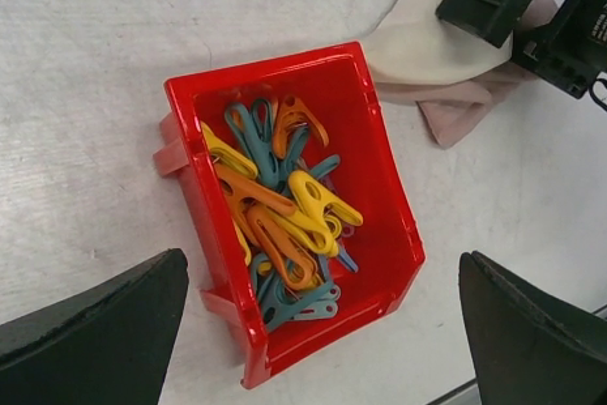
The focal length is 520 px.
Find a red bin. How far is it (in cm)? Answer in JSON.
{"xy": [328, 77], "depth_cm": 31.5}
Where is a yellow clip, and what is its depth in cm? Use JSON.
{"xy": [247, 169], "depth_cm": 31.9}
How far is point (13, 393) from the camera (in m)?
0.071
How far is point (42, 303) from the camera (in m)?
0.283
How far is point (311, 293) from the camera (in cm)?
31.2
